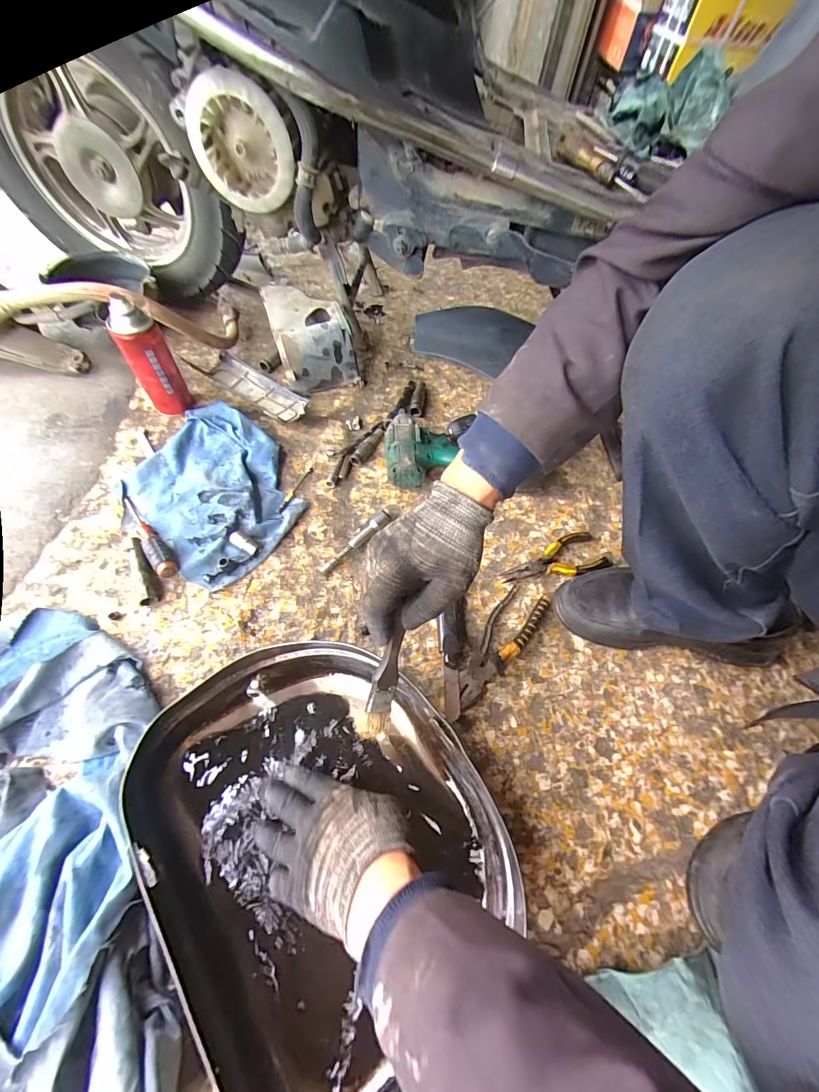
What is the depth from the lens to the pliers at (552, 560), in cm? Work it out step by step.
Opposite edges: (500, 578), (611, 561)
Actual span parallel to the image plane ≈ 15.8 cm
Span in pixels = √((611 − 500)² + (578 − 561)²) = 112 px
Focal length ≈ 400 px
Distance from the camera = focal length × actual span ÷ span in pixels = 400 × 15.8 ÷ 112 = 56.4 cm
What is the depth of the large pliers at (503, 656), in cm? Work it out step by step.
Opposite edges: (542, 595), (462, 714)
Actual span parallel to the image plane ≈ 17.9 cm
Span in pixels = √((542 − 462)² + (714 − 595)²) = 143 px
Distance from the camera = focal length × actual span ÷ span in pixels = 400 × 17.9 ÷ 143 = 50.1 cm
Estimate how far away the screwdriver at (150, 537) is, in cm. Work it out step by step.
Opposite edges: (124, 496), (171, 577)
Actual span parallel to the image plane ≈ 12.6 cm
Span in pixels = √((171 − 124)² + (577 − 496)²) = 94 px
Distance from the camera = focal length × actual span ÷ span in pixels = 400 × 12.6 ÷ 94 = 53.6 cm
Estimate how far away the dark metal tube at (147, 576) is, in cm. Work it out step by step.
Opposite edges: (139, 537), (149, 606)
Actual span parallel to the image plane ≈ 8.9 cm
Span in pixels = √((149 − 139)² + (606 − 537)²) = 70 px
Distance from the camera = focal length × actual span ÷ span in pixels = 400 × 8.9 ÷ 70 = 50.9 cm
